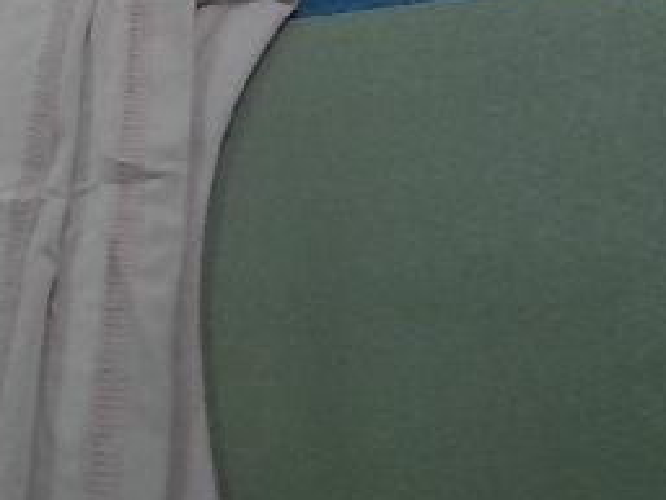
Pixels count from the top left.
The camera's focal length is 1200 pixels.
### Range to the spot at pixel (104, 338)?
286 mm

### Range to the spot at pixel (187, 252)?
294 mm

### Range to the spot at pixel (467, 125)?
297 mm

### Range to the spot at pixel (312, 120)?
304 mm

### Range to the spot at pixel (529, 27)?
305 mm

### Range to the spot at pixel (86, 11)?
322 mm

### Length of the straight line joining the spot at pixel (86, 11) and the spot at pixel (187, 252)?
79 mm

